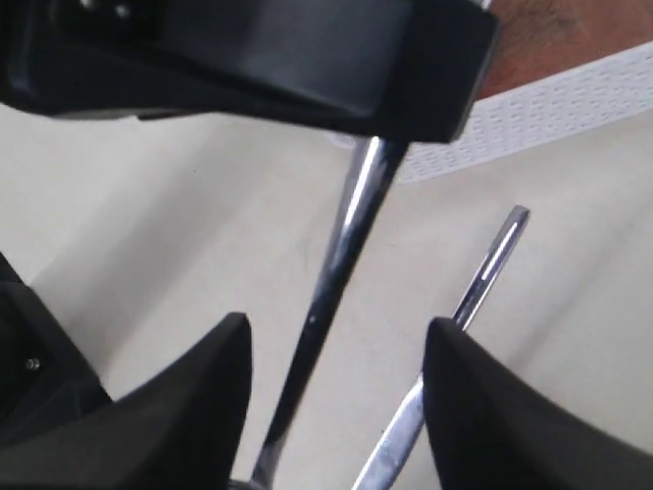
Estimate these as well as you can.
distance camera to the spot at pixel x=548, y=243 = 29 cm
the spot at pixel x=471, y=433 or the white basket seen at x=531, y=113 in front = the spot at pixel x=471, y=433
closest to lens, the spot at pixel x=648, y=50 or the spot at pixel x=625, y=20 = the spot at pixel x=648, y=50
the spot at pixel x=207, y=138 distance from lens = 40 cm
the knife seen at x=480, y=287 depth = 30 cm
